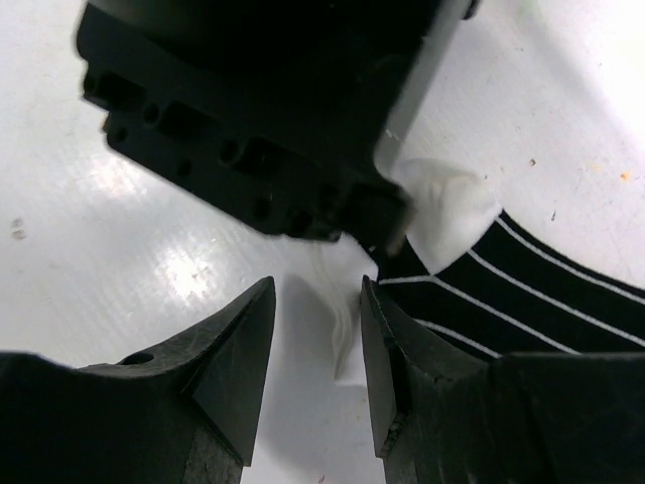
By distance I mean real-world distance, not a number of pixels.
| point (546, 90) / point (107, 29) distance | 7.0 inches |
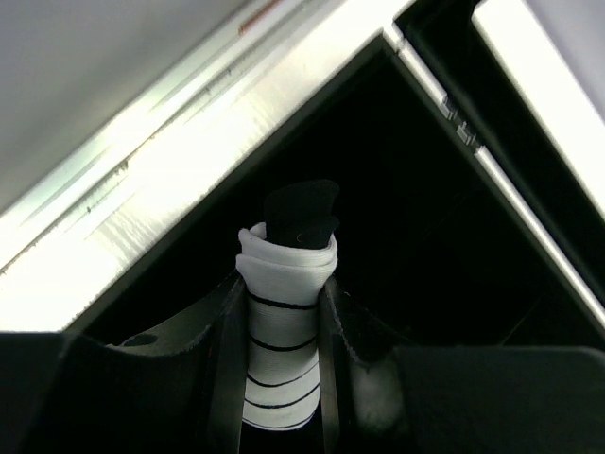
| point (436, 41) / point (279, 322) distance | 5.4 inches |
